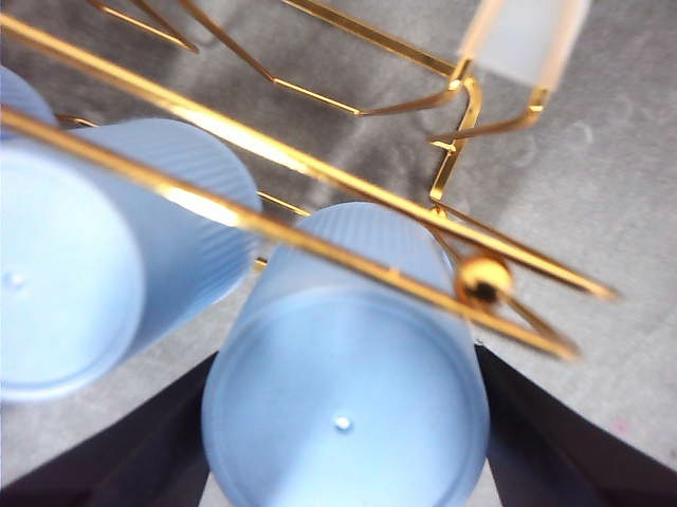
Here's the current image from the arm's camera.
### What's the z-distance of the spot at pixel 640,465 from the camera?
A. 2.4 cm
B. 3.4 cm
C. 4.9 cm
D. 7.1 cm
D.

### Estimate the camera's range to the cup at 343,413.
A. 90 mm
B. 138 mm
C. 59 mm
A.

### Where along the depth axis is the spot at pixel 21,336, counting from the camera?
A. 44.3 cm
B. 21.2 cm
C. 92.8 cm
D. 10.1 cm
D.

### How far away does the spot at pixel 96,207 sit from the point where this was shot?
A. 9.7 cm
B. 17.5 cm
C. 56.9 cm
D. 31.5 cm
A.

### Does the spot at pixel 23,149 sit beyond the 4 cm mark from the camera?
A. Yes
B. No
A.

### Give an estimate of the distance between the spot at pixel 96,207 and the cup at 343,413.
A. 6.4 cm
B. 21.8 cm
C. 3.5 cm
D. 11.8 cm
A.

